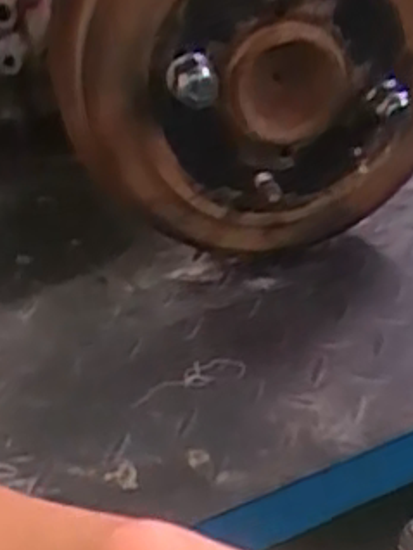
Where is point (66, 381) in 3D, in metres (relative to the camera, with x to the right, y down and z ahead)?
(-0.077, 0.059, 0.533)

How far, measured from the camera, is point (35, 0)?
767 millimetres

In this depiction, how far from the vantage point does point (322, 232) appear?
0.60 meters

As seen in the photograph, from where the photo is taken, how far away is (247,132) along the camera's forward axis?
534 millimetres

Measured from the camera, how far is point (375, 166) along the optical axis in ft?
1.89

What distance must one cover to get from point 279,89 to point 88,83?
0.10m

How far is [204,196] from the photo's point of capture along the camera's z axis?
1.846 feet

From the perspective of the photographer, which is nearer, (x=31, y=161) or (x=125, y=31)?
(x=125, y=31)

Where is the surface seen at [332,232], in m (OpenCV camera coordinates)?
(0.079, -0.026, 0.604)

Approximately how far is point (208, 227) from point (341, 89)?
109 mm

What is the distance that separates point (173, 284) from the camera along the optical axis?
611 millimetres

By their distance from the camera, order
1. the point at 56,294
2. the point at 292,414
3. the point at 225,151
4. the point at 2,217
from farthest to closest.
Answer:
1. the point at 2,217
2. the point at 56,294
3. the point at 225,151
4. the point at 292,414

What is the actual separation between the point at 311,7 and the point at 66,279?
23.0cm

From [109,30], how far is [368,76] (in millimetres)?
143

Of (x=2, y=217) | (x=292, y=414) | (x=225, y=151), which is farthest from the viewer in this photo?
(x=2, y=217)

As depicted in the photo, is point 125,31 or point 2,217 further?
point 2,217

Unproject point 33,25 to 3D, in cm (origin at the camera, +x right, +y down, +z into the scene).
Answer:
(-13.4, -19.3, 78.9)

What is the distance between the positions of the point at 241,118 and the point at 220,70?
0.088 feet

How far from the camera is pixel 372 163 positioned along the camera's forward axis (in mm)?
576

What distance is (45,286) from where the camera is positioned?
0.62 m

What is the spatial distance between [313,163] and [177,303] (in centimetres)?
11.6

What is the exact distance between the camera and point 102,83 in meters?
0.53
